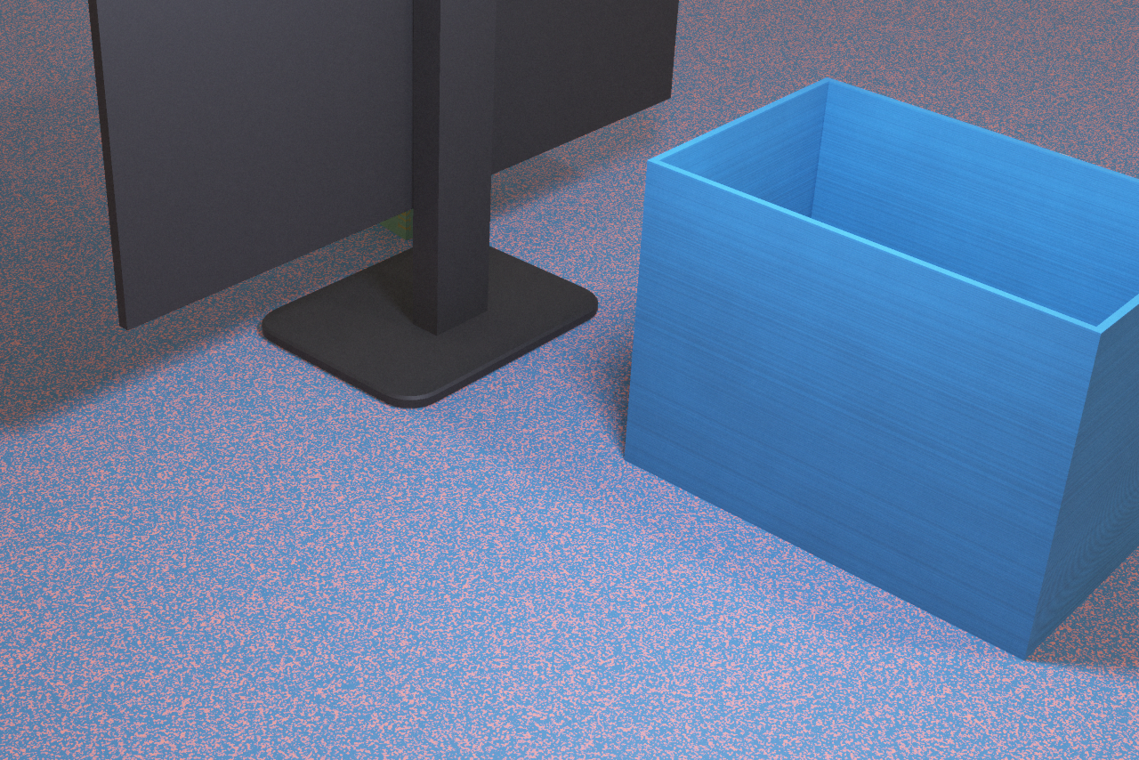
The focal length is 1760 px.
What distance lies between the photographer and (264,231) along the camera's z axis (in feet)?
3.81

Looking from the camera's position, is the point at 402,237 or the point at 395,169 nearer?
the point at 395,169

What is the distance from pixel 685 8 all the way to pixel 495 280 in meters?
0.71

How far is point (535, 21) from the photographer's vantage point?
4.249 feet

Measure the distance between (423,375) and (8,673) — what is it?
1.252 feet

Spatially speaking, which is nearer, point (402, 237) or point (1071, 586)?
point (1071, 586)

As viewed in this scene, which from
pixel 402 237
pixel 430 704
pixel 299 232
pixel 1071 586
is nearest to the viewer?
pixel 430 704

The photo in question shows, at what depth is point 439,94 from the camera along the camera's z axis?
3.946 feet

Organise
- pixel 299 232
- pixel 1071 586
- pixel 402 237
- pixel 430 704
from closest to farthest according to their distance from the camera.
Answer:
pixel 430 704 → pixel 1071 586 → pixel 299 232 → pixel 402 237

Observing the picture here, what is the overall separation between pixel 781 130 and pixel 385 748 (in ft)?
1.63

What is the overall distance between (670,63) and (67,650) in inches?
28.14

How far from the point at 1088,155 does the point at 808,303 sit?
748mm

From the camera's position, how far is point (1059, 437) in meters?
0.96

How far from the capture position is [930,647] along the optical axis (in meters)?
1.04

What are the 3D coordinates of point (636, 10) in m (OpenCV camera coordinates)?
(0.053, -0.291, 1.387)

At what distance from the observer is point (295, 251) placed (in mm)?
1190

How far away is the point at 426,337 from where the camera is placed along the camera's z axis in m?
1.30

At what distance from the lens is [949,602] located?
3.445 ft

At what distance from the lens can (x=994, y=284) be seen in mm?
1178

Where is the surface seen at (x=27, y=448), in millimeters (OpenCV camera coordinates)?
(-359, 45, 1168)

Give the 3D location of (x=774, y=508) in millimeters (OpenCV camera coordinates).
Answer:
(130, 81, 1115)

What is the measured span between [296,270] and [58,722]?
0.53m
